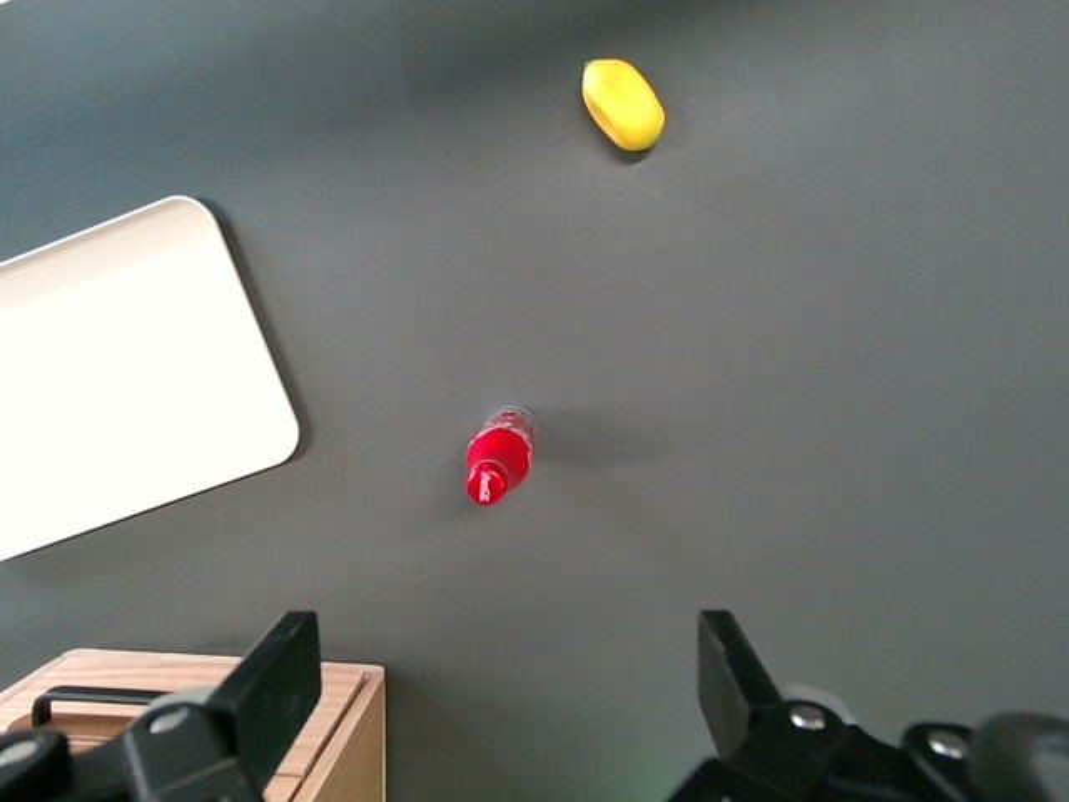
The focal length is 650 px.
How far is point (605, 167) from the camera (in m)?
0.583
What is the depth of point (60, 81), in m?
0.580
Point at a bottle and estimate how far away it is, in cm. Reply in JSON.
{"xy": [500, 458], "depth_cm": 48.7}
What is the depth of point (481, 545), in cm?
63.6
